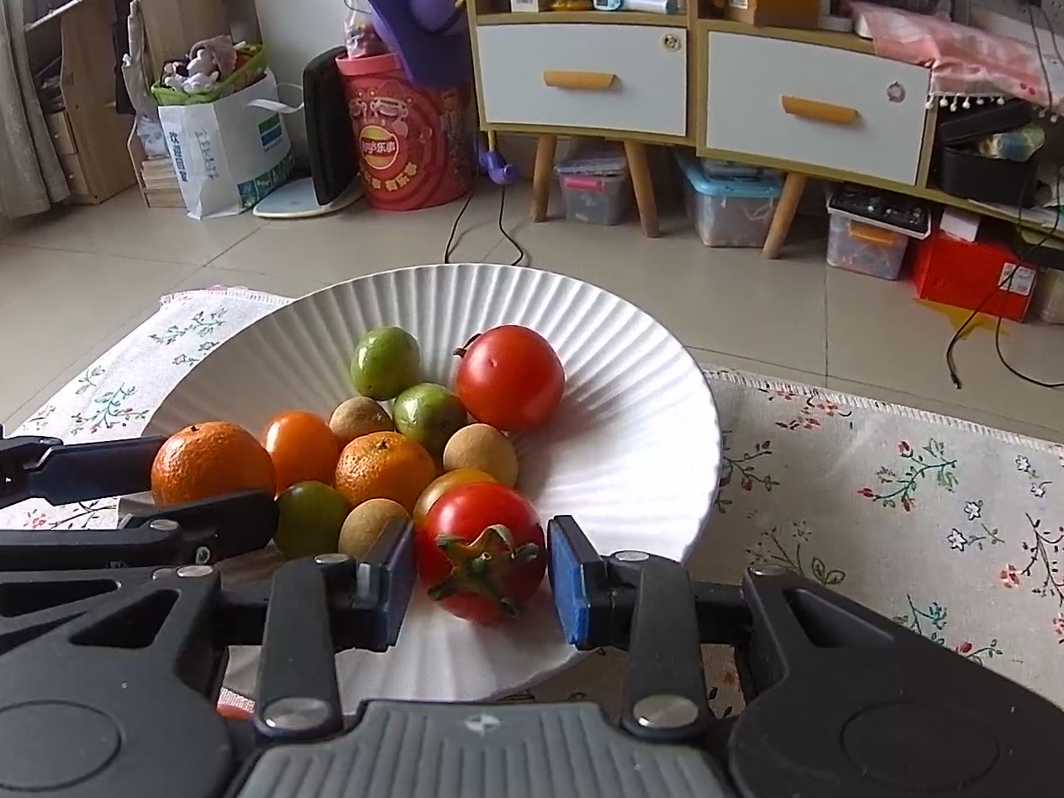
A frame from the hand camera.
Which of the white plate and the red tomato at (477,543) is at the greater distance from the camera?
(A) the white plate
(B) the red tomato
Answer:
(A) the white plate
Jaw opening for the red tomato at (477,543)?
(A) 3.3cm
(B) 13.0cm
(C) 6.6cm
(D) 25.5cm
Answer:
(A) 3.3cm
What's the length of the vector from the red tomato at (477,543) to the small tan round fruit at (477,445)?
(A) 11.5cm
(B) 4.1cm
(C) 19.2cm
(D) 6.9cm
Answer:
(D) 6.9cm
